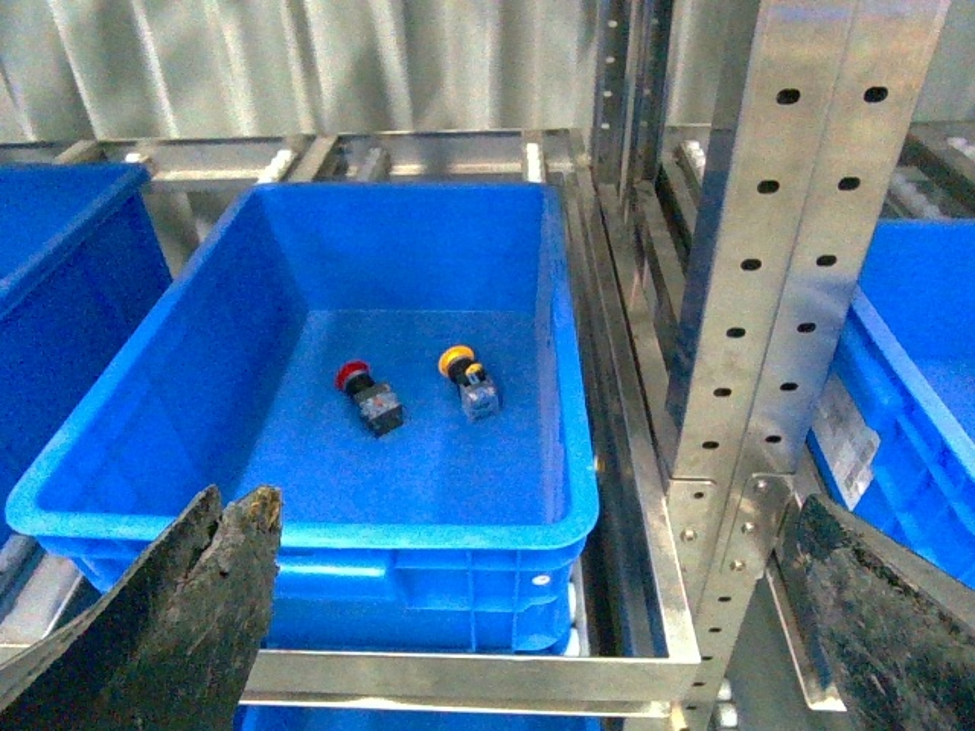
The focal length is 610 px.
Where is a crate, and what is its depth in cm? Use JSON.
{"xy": [421, 555], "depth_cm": 33.4}
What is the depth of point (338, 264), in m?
0.727
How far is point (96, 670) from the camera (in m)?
0.063
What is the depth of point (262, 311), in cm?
65.8
